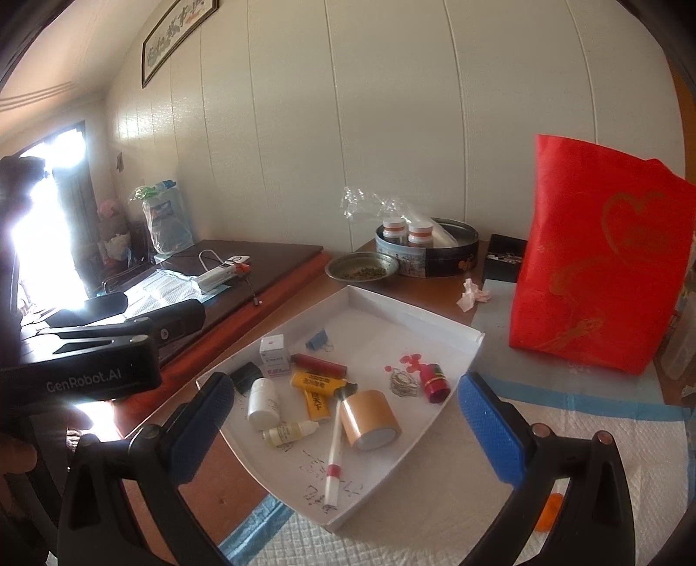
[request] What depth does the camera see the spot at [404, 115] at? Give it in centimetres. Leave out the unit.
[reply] 63.2
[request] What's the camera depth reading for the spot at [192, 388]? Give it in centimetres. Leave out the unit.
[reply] 33.4
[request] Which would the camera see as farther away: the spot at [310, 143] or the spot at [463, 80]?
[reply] spot at [310, 143]
